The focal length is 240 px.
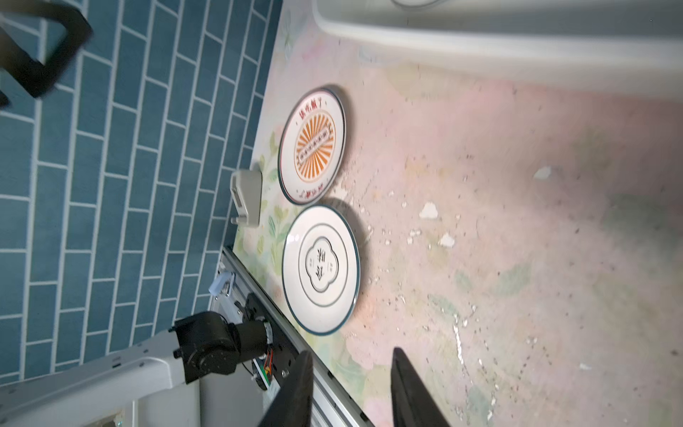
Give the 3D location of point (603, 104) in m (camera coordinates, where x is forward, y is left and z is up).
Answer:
(0.176, -0.188, 0.081)

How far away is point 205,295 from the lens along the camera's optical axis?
679 mm

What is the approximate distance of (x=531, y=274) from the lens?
0.197 meters

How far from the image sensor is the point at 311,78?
43.6 centimetres

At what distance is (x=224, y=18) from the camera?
0.517 metres

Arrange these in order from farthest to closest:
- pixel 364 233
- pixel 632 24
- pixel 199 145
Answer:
1. pixel 199 145
2. pixel 364 233
3. pixel 632 24

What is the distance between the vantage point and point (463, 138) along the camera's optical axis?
0.242 m

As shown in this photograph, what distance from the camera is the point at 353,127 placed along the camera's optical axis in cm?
35.1

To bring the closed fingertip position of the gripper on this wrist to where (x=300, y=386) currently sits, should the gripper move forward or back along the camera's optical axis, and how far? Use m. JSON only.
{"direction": "back", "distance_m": 0.021}

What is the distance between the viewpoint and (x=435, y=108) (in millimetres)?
266

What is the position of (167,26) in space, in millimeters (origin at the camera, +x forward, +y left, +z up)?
(464, 346, 353)

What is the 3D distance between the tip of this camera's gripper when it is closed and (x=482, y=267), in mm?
180

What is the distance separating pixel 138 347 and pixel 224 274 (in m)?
0.258

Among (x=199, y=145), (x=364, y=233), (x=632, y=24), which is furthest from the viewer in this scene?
(x=199, y=145)

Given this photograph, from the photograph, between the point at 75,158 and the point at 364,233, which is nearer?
the point at 364,233

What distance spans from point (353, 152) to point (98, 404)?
41.6 centimetres

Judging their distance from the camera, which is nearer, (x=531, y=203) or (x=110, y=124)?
(x=531, y=203)

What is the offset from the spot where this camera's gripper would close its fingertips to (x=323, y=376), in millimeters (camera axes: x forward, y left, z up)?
(249, 31, -155)

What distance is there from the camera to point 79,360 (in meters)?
0.532

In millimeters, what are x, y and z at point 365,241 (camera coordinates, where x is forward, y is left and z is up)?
(319, -26, -24)

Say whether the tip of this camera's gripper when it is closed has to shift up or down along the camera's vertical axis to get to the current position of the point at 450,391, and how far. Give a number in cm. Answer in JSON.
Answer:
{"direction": "down", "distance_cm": 10.3}

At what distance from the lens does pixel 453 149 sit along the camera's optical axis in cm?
24.8

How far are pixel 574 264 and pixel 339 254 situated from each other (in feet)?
0.808

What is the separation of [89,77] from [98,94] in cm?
2.5

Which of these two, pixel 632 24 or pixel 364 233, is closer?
pixel 632 24

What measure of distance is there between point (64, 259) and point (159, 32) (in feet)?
1.471

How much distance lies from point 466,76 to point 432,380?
293 millimetres
